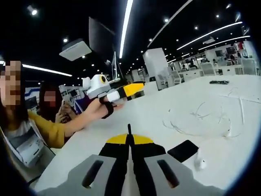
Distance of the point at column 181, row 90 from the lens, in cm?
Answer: 47.6 centimeters, roughly.
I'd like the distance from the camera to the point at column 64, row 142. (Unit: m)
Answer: 0.288 meters, roughly.
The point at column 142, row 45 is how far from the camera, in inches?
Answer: The depth is 158.0 inches.
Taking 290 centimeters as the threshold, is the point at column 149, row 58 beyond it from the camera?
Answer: Yes
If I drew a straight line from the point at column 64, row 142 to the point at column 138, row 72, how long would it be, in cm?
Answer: That's roughly 560.9 centimeters.
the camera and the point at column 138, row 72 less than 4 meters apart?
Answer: No
